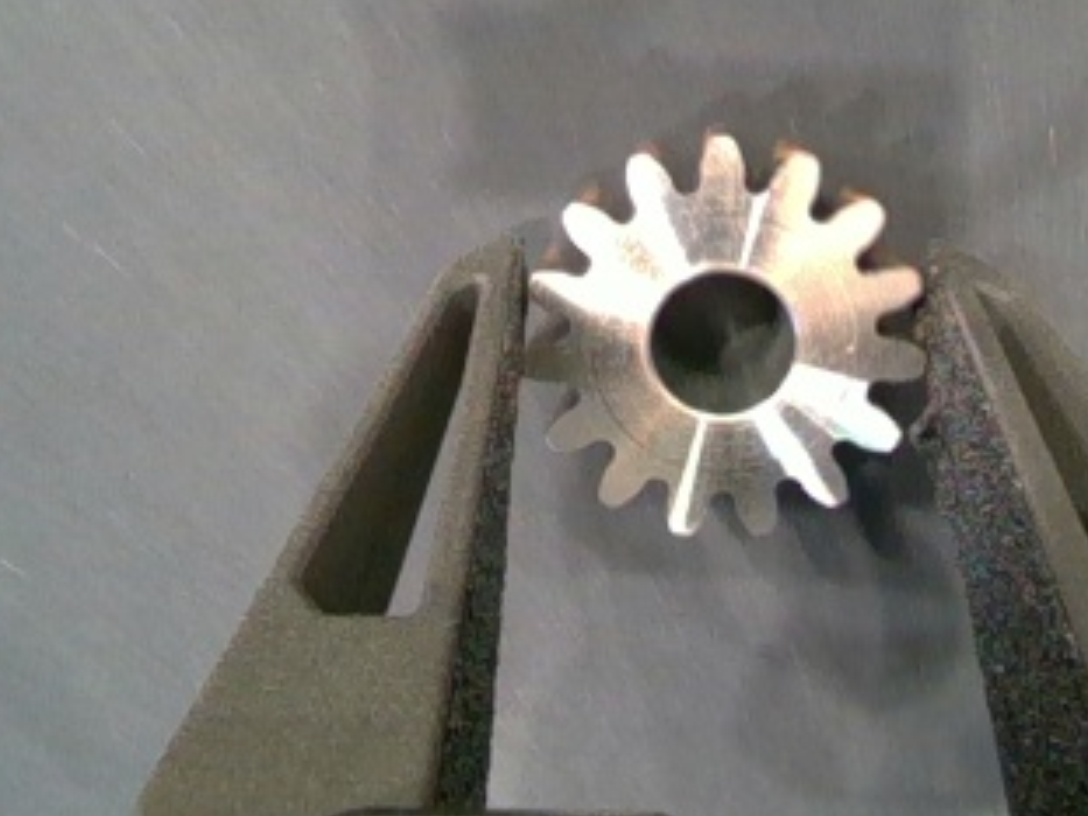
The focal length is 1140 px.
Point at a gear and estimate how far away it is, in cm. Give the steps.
Pixel: (718, 355)
Opposite edges: (727, 138), (727, 499)
Span in pixels = 499 - 138 = 361 px
Real span ~ 4.1 cm
Depth = focal length * real span / span in pixels = 1140 * 4.1 / 361 = 12.9 cm
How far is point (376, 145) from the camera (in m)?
0.141
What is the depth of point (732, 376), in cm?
13.2
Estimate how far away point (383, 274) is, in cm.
14.4
